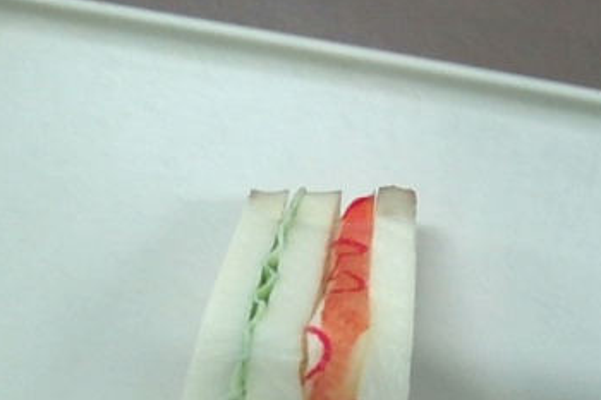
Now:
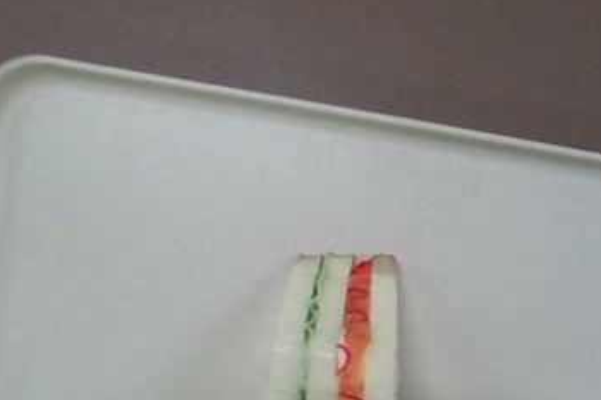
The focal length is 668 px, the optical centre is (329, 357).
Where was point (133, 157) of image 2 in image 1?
[108, 126]
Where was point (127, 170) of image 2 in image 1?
[101, 145]
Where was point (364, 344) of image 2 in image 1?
moved
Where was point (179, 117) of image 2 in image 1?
[173, 70]
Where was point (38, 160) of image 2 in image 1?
out of view
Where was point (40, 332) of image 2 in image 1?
out of view
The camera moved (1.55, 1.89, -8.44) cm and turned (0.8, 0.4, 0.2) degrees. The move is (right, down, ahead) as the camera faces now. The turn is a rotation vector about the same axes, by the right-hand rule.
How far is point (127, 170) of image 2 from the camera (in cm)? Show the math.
In image 1: (101, 145)
Lens distortion: small
With the camera's turn undone = (101, 145) rotated by (-0.8, -0.4, -0.2) degrees = (96, 156)
Parallax in x = 96 − 127 = -31 px
Pixels from centre = 96 − 329 = -233 px
Depth = (focal length × move right − pixels from centre × move ahead) ÷ parallax = (668 × 1.55 − (-233) × (-8.44)) ÷ (-31) = (1035.4 − 1966.52) ÷ (-31) = -931.12 ÷ (-31) = 30.0 cm
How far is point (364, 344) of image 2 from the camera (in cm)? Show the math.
In image 1: it moved, so can't triangulate
Depth ≈ 26.0 cm
